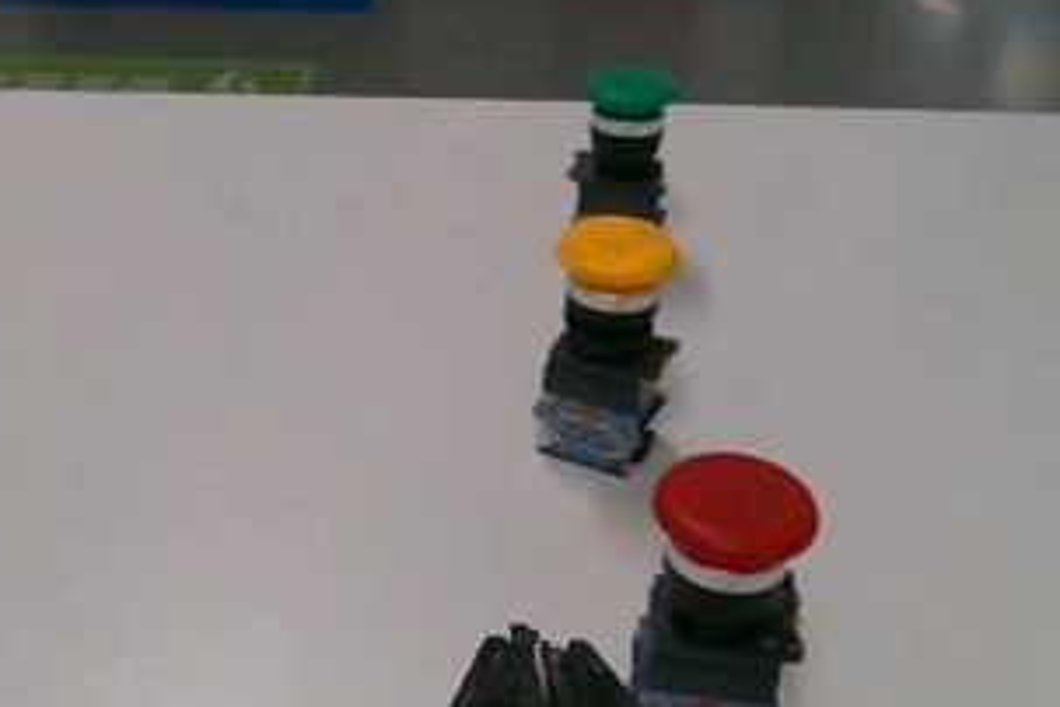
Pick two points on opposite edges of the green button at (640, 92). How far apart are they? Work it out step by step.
True span ≈ 3.6 cm
Edge pixels: (585, 92), (676, 92)
Span in pixels = 676 − 585 = 91 px
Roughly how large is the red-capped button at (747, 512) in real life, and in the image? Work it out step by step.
True span ≈ 3.7 cm
Edge pixels: (655, 512), (816, 512)
Span in pixels = 816 − 655 = 161 px
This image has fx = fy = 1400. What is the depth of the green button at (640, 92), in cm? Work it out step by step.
Depth = focal length × true span / span in pixels = 1400 × 3.6 / 91 = 55.4 cm
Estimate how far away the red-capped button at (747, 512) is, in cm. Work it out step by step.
Depth = focal length × true span / span in pixels = 1400 × 3.7 / 161 = 32.2 cm
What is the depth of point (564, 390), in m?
0.448
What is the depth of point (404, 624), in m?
0.399
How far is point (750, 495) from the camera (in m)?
0.325
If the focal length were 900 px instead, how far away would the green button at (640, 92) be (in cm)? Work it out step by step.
Depth = focal length × true span / span in pixels = 900 × 3.6 / 91 = 35.6 cm
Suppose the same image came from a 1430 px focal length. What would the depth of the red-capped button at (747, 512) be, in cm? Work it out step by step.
Depth = focal length × true span / span in pixels = 1430 × 3.7 / 161 = 32.9 cm
